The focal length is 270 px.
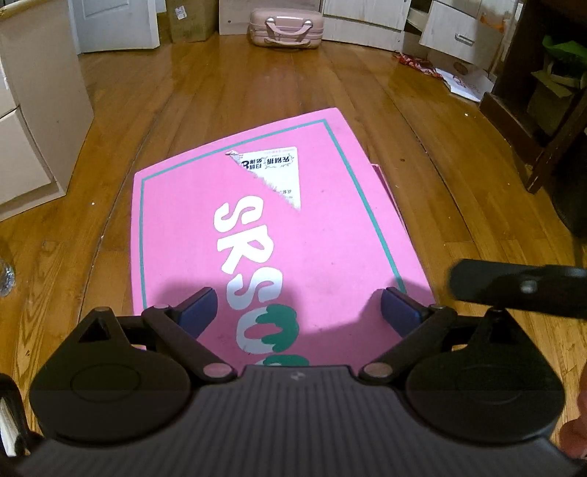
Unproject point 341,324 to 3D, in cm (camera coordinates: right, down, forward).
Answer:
(2.1, 4.7, 13.0)

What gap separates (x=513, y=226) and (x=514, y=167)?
0.279 meters

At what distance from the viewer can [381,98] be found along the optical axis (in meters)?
0.659

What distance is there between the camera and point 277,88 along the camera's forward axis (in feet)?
2.042

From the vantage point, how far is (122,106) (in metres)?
0.540

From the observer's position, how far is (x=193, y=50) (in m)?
0.806

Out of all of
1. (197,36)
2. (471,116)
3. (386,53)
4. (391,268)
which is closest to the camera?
(391,268)

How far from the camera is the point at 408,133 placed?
0.564 meters

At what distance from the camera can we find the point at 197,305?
4.33 inches

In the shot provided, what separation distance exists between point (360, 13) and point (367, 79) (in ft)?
1.503

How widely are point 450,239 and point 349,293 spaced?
330 mm

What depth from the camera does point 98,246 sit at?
0.315 metres

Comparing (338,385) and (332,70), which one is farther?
(332,70)

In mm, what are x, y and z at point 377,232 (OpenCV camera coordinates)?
(46, 1, 155)

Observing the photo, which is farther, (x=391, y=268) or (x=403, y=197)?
(x=403, y=197)

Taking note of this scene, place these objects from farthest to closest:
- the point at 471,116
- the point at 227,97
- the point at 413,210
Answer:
the point at 471,116 → the point at 227,97 → the point at 413,210

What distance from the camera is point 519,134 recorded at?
1.973 feet

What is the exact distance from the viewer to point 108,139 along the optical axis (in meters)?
0.457

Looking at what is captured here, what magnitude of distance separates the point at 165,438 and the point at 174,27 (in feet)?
4.172

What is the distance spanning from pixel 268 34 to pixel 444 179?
78.2 cm

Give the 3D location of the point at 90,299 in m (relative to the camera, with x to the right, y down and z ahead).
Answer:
(-0.270, 0.088, 0.269)

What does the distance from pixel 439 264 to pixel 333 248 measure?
28.1 centimetres

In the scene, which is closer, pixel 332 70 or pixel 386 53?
pixel 332 70
